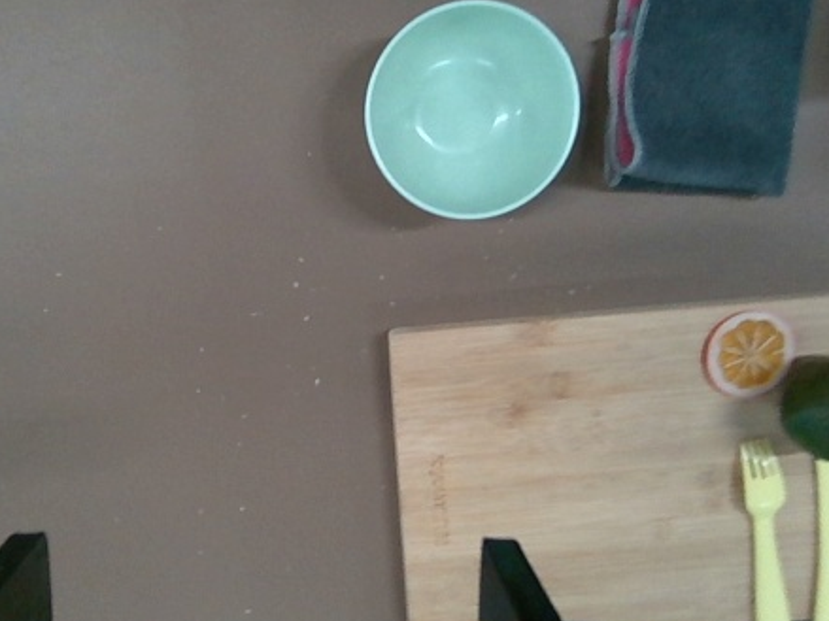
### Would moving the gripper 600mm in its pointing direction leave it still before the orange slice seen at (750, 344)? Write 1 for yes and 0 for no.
0

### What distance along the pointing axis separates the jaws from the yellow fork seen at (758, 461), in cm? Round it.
31cm

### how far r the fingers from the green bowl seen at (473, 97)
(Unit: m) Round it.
0.35m

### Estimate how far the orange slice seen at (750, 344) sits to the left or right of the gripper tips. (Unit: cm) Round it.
right: 29cm

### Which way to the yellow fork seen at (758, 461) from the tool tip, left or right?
right

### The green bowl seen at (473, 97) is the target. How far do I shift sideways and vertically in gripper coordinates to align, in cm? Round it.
right: 11cm, up: 14cm

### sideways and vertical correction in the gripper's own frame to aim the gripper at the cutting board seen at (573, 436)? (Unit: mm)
right: 183mm, down: 76mm

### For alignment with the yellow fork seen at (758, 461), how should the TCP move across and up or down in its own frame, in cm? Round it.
right: 31cm, down: 9cm

